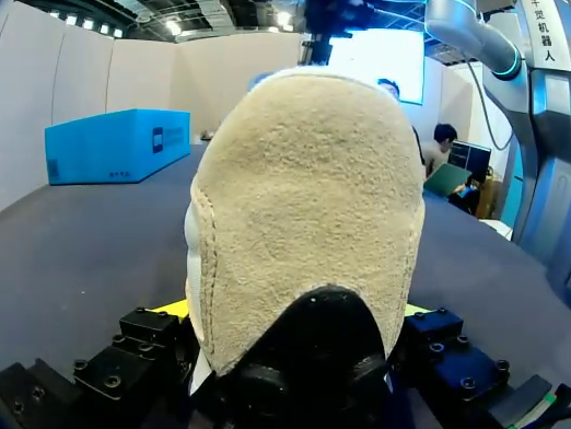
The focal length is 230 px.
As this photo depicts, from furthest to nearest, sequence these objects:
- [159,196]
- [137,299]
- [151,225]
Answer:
[159,196] → [151,225] → [137,299]

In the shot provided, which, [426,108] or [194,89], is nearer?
[426,108]

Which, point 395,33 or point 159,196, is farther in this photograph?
point 395,33

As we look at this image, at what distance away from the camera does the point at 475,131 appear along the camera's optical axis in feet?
6.902

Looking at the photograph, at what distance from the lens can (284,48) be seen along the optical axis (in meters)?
1.948

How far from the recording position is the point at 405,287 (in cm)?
6.1

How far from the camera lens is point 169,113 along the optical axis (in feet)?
1.560

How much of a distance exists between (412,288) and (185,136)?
69.0 centimetres

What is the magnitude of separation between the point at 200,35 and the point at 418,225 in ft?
16.570

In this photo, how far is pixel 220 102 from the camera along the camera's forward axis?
2.235m

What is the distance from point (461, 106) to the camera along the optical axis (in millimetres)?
2000

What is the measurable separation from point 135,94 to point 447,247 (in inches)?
112.64

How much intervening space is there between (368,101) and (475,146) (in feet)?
8.728

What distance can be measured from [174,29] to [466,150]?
5.248 metres

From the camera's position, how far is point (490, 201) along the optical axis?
184.0cm

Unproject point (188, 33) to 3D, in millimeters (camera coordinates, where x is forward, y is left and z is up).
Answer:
(3204, 1943, 3531)

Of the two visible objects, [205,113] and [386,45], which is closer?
[386,45]

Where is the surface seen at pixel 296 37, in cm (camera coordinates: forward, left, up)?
(188.8, -10.3, 183.1)

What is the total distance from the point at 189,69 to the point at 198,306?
285.7 cm

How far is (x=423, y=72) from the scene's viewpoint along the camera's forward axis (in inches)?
52.15

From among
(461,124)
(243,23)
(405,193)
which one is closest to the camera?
(405,193)

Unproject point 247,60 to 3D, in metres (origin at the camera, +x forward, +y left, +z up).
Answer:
(2.032, 0.412, 1.618)

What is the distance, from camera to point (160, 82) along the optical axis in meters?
2.070
